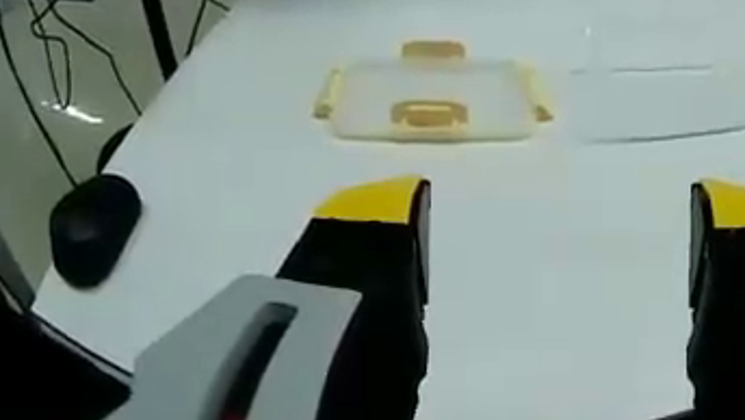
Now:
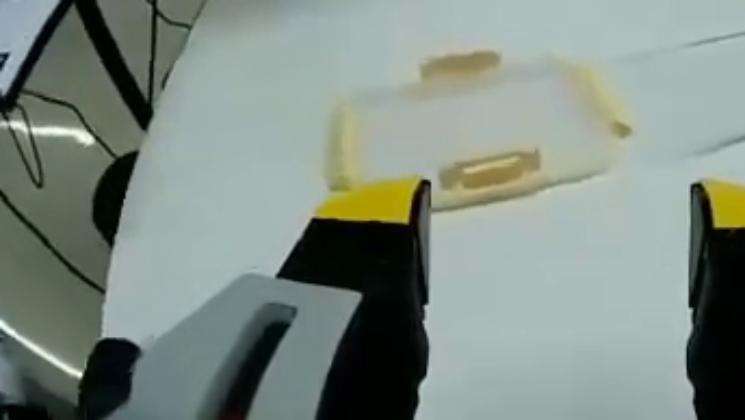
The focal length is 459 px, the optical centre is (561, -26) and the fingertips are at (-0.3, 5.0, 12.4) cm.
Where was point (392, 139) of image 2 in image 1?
[369, 91]
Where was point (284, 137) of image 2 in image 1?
[288, 84]
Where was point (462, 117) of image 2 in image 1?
[424, 85]
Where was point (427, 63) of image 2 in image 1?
[408, 44]
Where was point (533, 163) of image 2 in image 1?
[462, 115]
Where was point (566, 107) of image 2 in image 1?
[507, 93]
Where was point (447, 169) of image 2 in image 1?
[396, 105]
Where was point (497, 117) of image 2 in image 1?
[449, 88]
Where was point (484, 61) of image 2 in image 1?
[451, 50]
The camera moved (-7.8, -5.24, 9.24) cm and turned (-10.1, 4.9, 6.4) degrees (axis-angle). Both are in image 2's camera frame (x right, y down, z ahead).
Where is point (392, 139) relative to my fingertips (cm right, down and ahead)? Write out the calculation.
Match in image 1: (369, 91)
Lens distortion: large, but it mostly cancels out here
Without the rotation = (369, 91) rotated by (10.1, -4.9, -6.4) degrees = (339, 33)
Shift in y = 33 - 139 = -106 px
Pixels from centre = 33 - (-26) = 59 px
Depth = (focal length * move down - pixels from centre * move ahead) / shift = (459 * (-5.24) - 59 * 9.24) / (-106) = (-2405.16 - 545.16) / (-106) = -2950.32 / (-106) = 27.8 cm
Right of the camera: about -11.3 cm
Down from the camera: about 11.1 cm
Offset = (right, down, depth) - fingertips = (-11.3, 11.1, 27.8) - (-0.3, 5.0, 12.4) = (-11.0, 6.1, 15.4) cm
Between the fingers? no
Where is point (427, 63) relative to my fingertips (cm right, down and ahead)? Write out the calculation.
Match in image 1: (408, 44)
Lens distortion: small
Without the rotation = (408, 44) rotated by (10.1, -4.9, -6.4) degrees = (370, -17)
Shift in y = -17 - 63 = -80 px
Pixels from centre = -17 - (-26) = 9 px
Depth = (focal length * move down - pixels from centre * move ahead) / shift = (459 * (-5.24) - 9 * 9.24) / (-80) = (-2405.16 - 83.16) / (-80) = -2488.32 / (-80) = 31.1 cm
Right of the camera: about -9.5 cm
Down from the camera: about 6.4 cm
Offset = (right, down, depth) - fingertips = (-9.5, 6.4, 31.1) - (-0.3, 5.0, 12.4) = (-9.2, 1.4, 18.7) cm
Between the fingers? no
